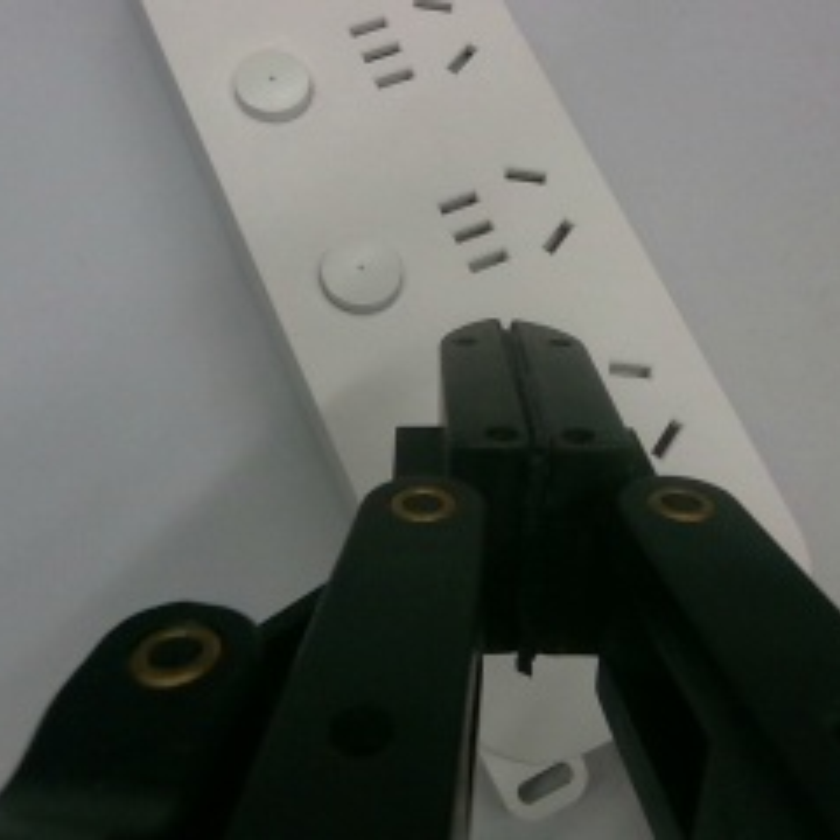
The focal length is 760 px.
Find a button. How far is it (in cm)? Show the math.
Position in the image: (358, 274)
Edge pixels: (320, 278), (400, 278)
Size in the image = 400 − 320 = 80 px
Physical size ≈ 1.4 cm
Depth = focal length × physical size ÷ size in the image = 760 × 1.4 ÷ 80 = 13.3 cm
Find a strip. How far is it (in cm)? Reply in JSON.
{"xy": [463, 225], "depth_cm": 13.9}
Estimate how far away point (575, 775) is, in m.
0.136
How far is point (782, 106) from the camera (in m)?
0.192
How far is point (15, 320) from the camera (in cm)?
15.9
